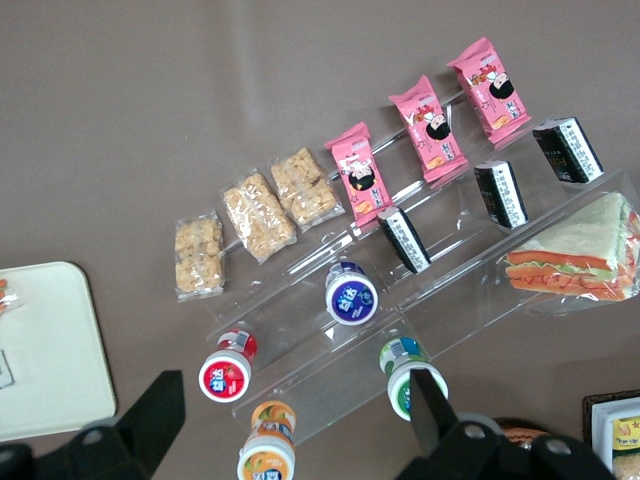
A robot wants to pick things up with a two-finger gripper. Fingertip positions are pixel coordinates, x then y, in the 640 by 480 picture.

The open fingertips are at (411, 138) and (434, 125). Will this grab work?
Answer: No

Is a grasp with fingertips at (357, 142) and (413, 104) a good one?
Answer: No

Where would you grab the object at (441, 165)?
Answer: [[394, 148], [456, 127]]

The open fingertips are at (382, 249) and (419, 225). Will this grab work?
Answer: Yes

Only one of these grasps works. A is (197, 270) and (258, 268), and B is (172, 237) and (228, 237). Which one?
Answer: B

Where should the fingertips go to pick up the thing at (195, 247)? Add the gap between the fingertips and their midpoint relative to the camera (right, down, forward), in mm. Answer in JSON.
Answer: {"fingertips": [[172, 259], [230, 252]], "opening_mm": 84, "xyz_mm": [-175, 22, 546]}

